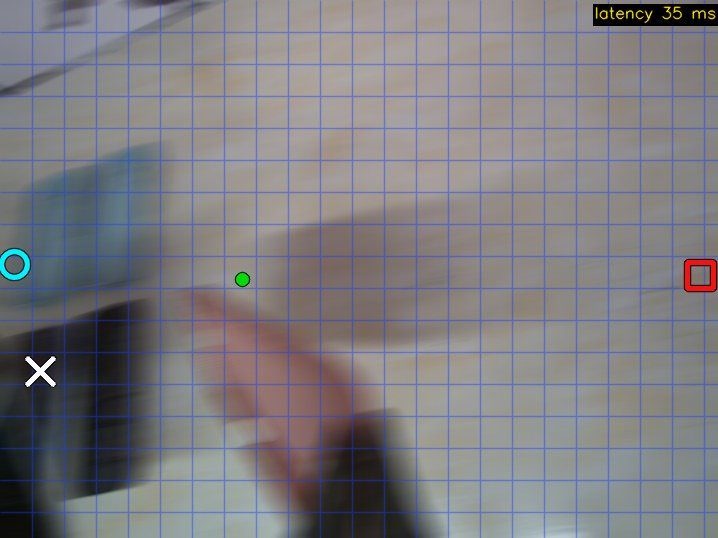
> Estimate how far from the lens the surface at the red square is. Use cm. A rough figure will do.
19 centimeters, roughly.
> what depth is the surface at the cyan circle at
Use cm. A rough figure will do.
Estimated at 36 centimeters.
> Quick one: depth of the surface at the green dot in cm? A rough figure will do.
The surface at the green dot sits about 28 centimeters away.
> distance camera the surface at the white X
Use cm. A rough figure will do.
Somewhere near 30 centimeters.
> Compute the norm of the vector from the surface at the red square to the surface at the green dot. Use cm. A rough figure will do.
That's roughly 33 centimeters.
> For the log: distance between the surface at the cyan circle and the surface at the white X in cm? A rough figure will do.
It's about 15 centimeters.
